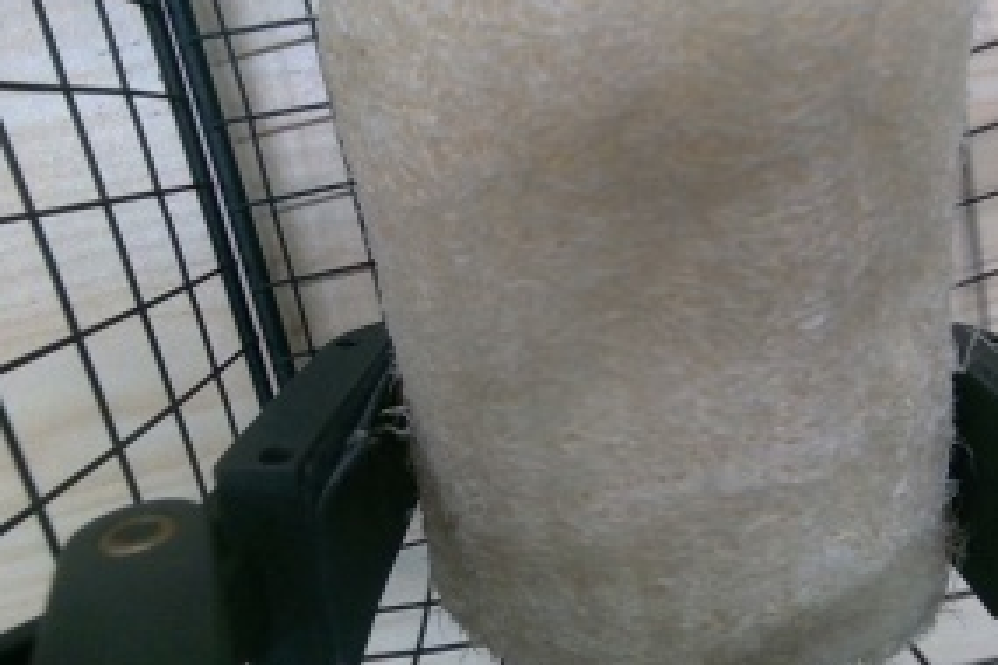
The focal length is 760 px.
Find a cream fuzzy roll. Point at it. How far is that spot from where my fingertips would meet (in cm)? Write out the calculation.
Where the fingertips would meet: pixel (653, 372), depth ≈ 11.4 cm
Cream fuzzy roll: pixel (646, 85), depth ≈ 4.7 cm
Forward = object depth - fingertip depth = 4.7 - 11.4 = -6.7 cm
Right of the fingertips ≈ -0.6 cm
Down from the fingertips ≈ -2.2 cm
Distance = √(forward² + right² + down²) = √((-6.7)² + (-0.6)² + (-2.2)²) = 7.1 cm
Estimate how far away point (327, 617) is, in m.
0.070
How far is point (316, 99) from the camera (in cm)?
12.4
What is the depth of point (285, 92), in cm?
12.3
